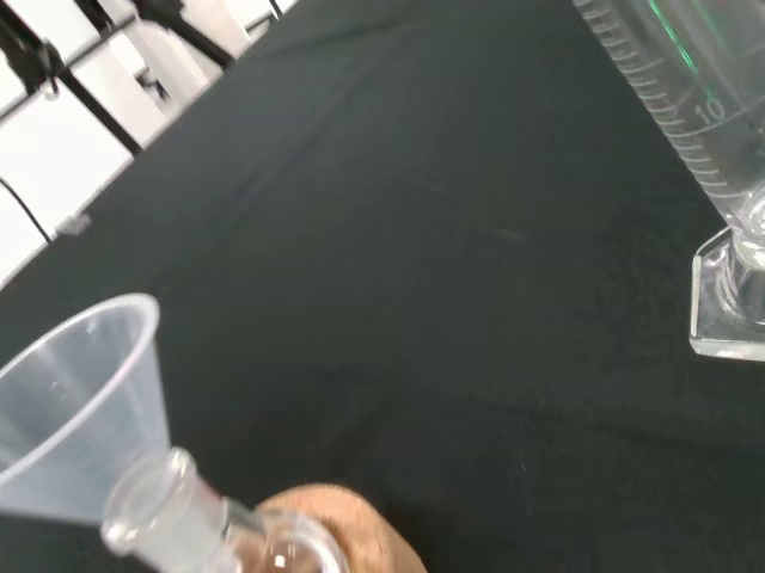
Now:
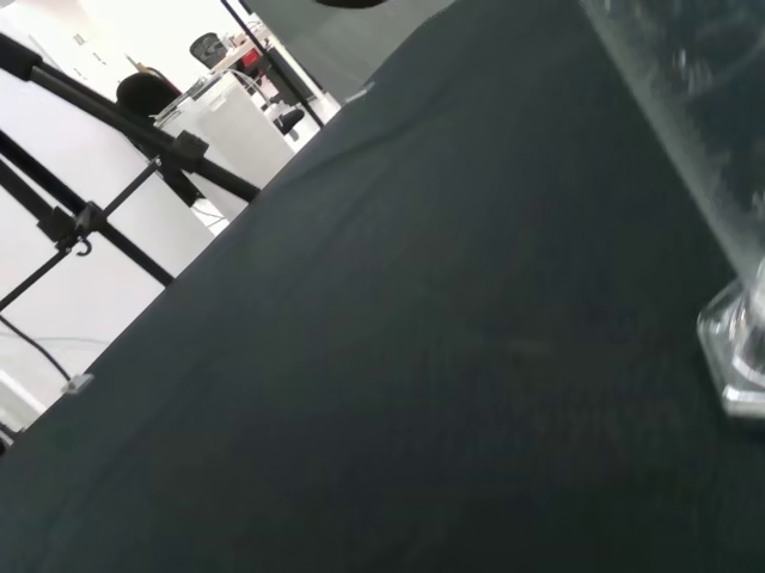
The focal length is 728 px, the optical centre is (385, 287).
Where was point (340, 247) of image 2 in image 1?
[333, 129]
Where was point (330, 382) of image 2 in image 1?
[341, 240]
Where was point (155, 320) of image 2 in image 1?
[143, 171]
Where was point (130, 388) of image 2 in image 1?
[135, 230]
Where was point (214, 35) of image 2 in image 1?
out of view
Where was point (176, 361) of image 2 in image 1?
[179, 210]
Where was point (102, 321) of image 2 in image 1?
[15, 158]
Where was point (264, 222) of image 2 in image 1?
[246, 91]
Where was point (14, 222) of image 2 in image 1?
out of view
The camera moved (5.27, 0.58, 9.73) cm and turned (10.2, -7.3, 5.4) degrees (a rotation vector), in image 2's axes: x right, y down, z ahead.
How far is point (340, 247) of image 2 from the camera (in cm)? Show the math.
In image 1: (333, 129)
Lens distortion: small
Without the rotation = (333, 129) rotated by (-10.2, 7.3, -5.4) degrees = (418, 262)
Disparity in x = 418 - 340 = 78 px
Pixels from centre = 418 - 385 = 33 px
Depth = (focal length * move right - pixels from centre * move ahead) / disparity = (728 * 5.27 - 33 * 9.73) / 78 = (3836.56 - 321.09) / 78 = 3515.47 / 78 = 45.1 cm
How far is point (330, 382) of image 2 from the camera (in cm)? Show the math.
In image 1: (341, 240)
Lens distortion: small
Without the rotation = (341, 240) rotated by (-10.2, 7.3, -5.4) degrees = (436, 370)
Disparity in x = 436 - 330 = 106 px
Pixels from centre = 436 - 385 = 51 px
Depth = (focal length * move right - pixels from centre * move ahead) / disparity = (728 * 5.27 - 51 * 9.73) / 106 = (3836.56 - 496.23) / 106 = 3340.33 / 106 = 31.5 cm
